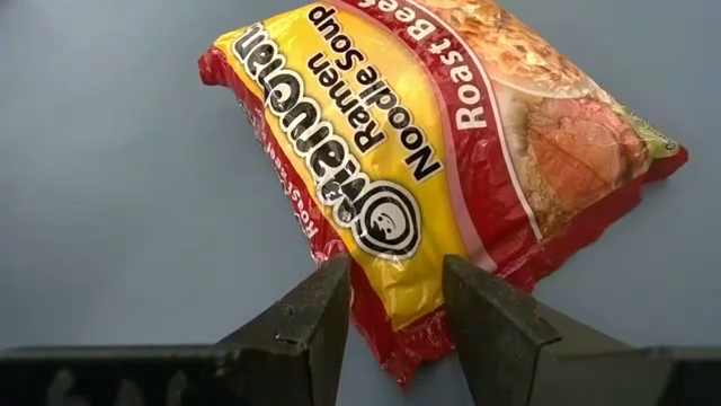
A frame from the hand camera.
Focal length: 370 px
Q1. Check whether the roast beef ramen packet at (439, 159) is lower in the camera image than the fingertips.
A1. No.

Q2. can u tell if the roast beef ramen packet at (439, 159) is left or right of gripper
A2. Right, that's it.

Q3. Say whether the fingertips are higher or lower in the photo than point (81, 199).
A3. In the photo, the fingertips appear lower than point (81, 199).

